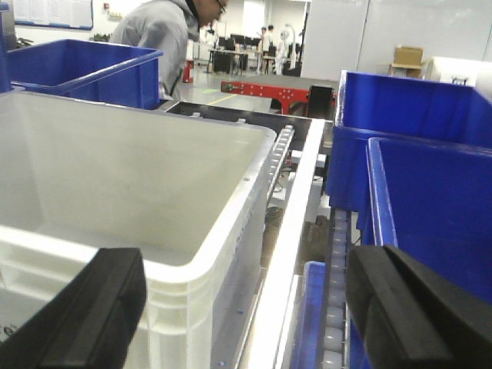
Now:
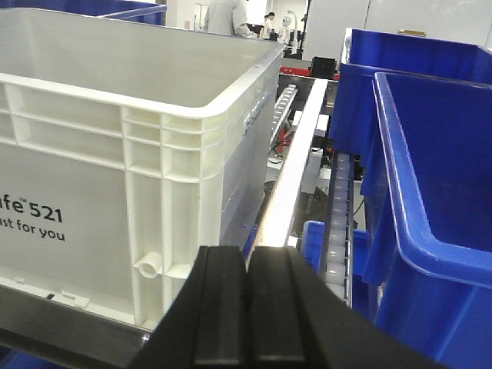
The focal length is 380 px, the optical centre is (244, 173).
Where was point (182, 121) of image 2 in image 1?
[167, 285]
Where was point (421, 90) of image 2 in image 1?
[415, 156]
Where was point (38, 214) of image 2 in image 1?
hidden
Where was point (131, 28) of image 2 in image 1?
[125, 114]
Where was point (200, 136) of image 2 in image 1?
[186, 296]
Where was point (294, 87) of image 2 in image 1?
[291, 128]
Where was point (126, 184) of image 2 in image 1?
hidden
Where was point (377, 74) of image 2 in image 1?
[370, 140]
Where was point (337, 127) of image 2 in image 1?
[334, 186]
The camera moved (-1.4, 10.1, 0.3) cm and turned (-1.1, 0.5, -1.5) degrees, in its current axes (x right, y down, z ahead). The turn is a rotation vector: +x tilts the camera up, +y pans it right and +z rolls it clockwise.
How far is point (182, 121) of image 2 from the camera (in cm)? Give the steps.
In image 1: (167, 285)
Lens distortion: small
Without the rotation = (167, 285) rotated by (1.1, -0.5, 1.5) degrees = (161, 275)
Parallax in y = 275 - 121 = 154 px
Pixels from centre = 275 - 173 = 102 px
Depth = (focal length * move down - pixels from centre * move ahead) / parallax = (380 * 10.1 - 102 * 0.3) / 154 = (3838 - 30.6) / 154 = 3807.4 / 154 = 24.7 cm
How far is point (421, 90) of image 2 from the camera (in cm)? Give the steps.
In image 1: (415, 156)
Lens distortion: small
Without the rotation = (415, 156) rotated by (1.1, -0.5, 1.5) degrees = (412, 153)
Parallax in y = 153 - 90 = 63 px
Pixels from centre = 153 - 173 = -20 px
Depth = (focal length * move down - pixels from centre * move ahead) / parallax = (380 * 10.1 - (-20) * 0.3) / 63 = (3838 - (-6)) / 63 = 3844 / 63 = 61.0 cm
